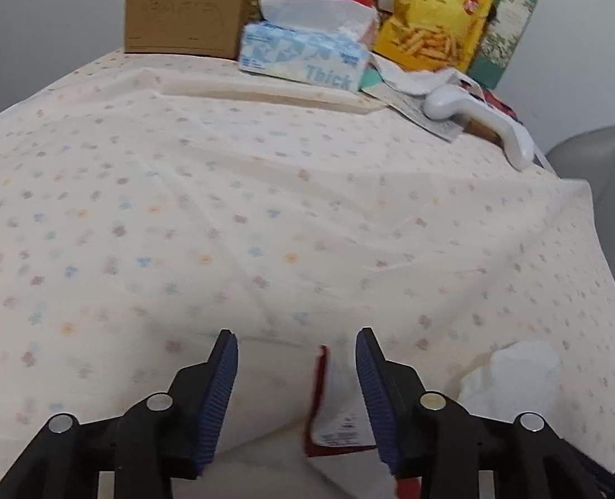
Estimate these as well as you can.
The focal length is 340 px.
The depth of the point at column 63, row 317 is 5 inches.
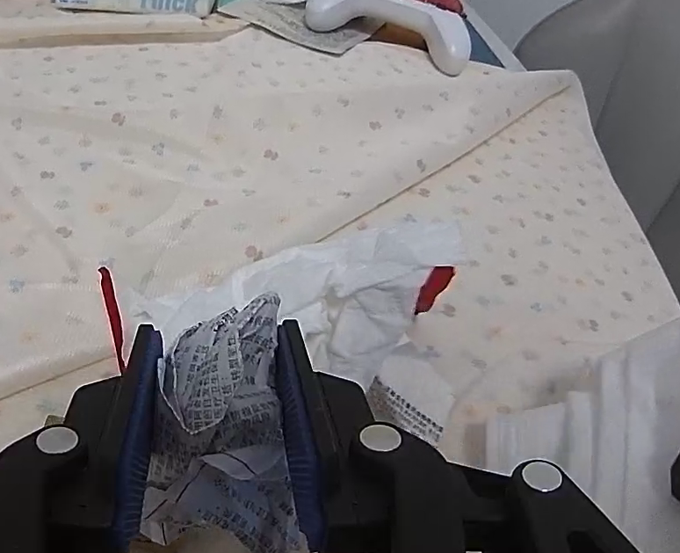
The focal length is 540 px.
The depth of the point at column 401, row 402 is 7 inches.
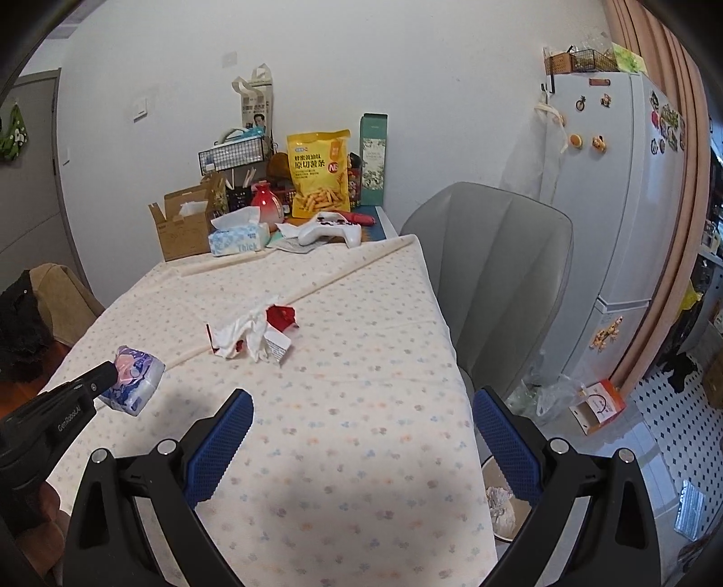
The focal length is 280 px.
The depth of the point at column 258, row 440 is 10 inches.
